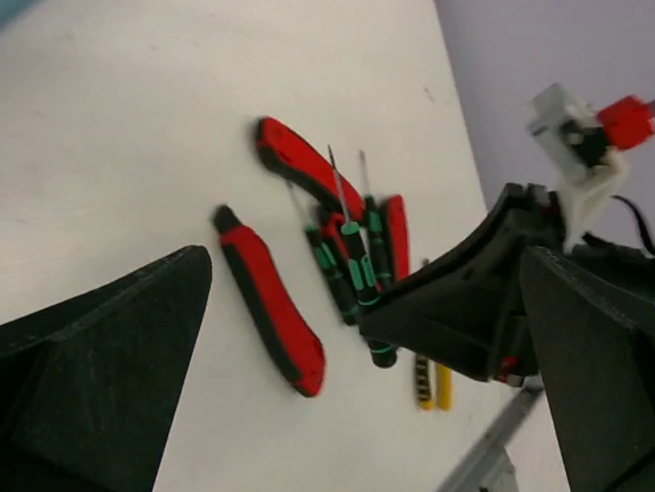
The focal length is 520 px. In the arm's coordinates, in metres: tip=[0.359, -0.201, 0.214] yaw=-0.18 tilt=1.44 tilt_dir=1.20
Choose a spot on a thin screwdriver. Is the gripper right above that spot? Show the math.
Thin screwdriver: at (373, 214)
Going straight down, the gripper lands at: (27, 341)
Offset right in the picture: about 0.275 m
Offset up in the picture: about 0.167 m
Picture right, in the arm's axes = (cos(yaw), sin(yaw)) = (cos(-0.18), sin(-0.18)) = (0.984, -0.179)
Picture up, in the arm's axes = (-sin(yaw), cos(yaw)) = (0.179, 0.984)
Move = offset right * picture right + offset up * picture up = 0.275 * (0.984, -0.179) + 0.167 * (0.179, 0.984) = (0.300, 0.115) m
Target = tip + move = (0.359, -0.201) + (0.300, 0.115) = (0.659, -0.086) m
Length of the move = sqrt(0.300^2 + 0.115^2) = 0.321 m
Lined up (within 0.02 m)? 0.321 >= 0.02, so no
